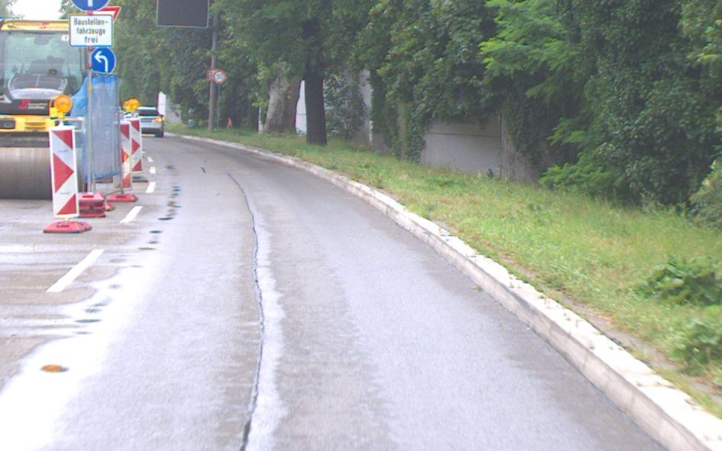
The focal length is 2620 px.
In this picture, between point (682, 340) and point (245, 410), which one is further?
point (682, 340)

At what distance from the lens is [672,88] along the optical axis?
112 feet

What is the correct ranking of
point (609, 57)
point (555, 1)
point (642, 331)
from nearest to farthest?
point (642, 331)
point (609, 57)
point (555, 1)

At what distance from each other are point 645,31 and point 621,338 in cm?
1881

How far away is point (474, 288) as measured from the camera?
21573mm

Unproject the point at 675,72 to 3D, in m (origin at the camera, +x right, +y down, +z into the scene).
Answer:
(4.13, -2.00, 34.38)

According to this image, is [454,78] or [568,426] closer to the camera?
[568,426]

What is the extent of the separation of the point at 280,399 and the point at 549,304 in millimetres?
5546

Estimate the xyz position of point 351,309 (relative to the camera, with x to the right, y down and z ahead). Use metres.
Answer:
(-0.07, 0.61, 19.28)

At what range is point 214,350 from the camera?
16.1 meters

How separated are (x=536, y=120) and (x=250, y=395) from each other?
4044cm

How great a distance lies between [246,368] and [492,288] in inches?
268

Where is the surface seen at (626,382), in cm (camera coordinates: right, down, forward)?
(141, 82, 1384)

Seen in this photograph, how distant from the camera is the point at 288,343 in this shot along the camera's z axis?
55.3 ft

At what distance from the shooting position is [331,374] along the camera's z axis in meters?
14.8

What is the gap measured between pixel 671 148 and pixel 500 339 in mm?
18702

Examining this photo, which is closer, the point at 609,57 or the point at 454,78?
the point at 609,57

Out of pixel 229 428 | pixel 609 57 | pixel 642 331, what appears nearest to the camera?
pixel 229 428

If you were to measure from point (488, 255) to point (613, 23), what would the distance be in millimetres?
11504

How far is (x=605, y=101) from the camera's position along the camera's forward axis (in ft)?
146

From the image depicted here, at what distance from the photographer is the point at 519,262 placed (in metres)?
23.0

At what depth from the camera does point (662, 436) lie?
478 inches

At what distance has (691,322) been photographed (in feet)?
52.2
